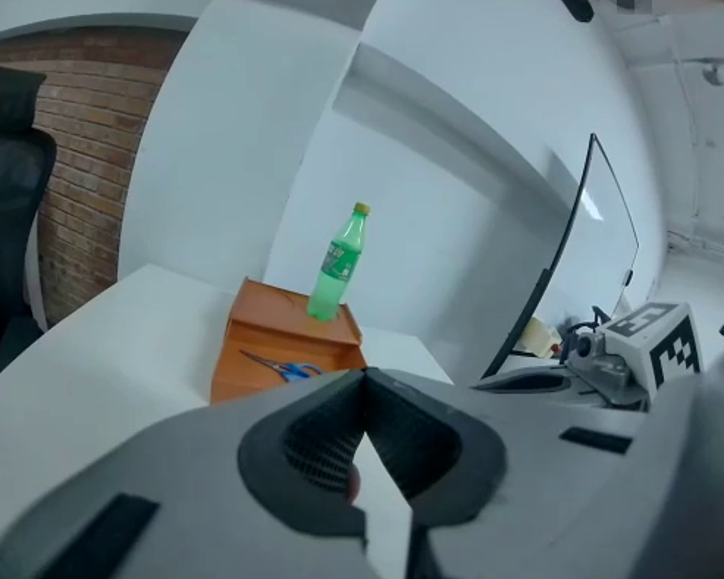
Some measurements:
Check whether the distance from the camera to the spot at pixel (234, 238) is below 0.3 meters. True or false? false
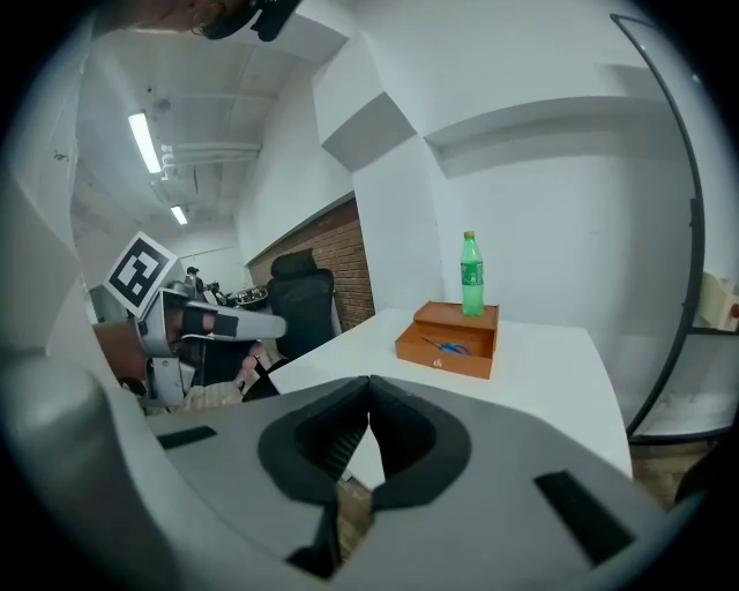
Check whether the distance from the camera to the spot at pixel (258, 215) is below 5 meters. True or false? true
